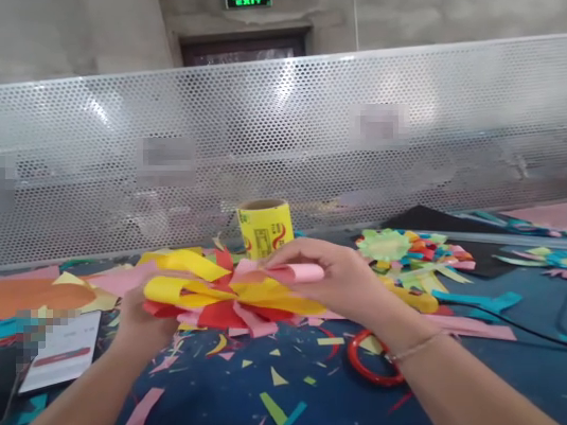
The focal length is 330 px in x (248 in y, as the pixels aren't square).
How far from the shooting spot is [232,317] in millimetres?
301

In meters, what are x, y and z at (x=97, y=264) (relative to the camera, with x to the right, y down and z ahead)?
(-0.418, 0.156, 0.692)

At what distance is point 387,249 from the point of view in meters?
0.606

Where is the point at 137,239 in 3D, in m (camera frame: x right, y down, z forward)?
(-0.370, 0.091, 0.792)

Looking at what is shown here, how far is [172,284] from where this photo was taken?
0.791 ft

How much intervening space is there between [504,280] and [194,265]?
17.99 inches

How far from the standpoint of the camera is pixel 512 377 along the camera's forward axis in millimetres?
343

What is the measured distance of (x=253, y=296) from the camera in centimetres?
33.6

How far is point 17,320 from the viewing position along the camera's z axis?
1.485ft

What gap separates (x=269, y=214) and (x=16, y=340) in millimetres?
432

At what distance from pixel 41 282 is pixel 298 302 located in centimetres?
57.3

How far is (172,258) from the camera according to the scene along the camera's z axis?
1.306 feet

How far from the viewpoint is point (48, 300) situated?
51.4cm

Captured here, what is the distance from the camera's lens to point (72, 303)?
1.628 feet

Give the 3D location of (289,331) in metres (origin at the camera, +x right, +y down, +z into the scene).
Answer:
(0.006, 0.198, 0.420)
